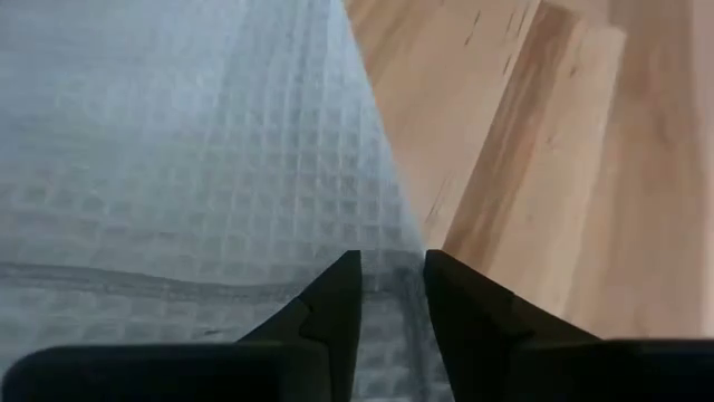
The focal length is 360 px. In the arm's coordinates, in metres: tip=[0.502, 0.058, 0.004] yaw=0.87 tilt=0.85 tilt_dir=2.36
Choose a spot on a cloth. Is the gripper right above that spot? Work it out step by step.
Cloth: pixel (223, 168)
Spot straight below the gripper: (399, 264)
Offset right in the picture ≈ -0.058 m
Offset up in the picture ≈ 0.031 m
Picture right, in the arm's axes = (cos(yaw), sin(yaw)) = (cos(0.87), sin(0.87)) = (0.645, 0.764)
Picture up, in the arm's axes = (-sin(yaw), cos(yaw)) = (-0.764, 0.645)
Move = offset right × picture right + offset up × picture up = -0.058 × (0.645, 0.764) + 0.031 × (-0.764, 0.645) = (-0.061, -0.024) m
Goal = tip + move = (0.502, 0.058) + (-0.061, -0.024) = (0.441, 0.034) m
Length of the move = √((-0.061)² + (-0.024)²) = 0.066 m
Lined up (within 0.02 m)? 0.066 ≥ 0.02, so no
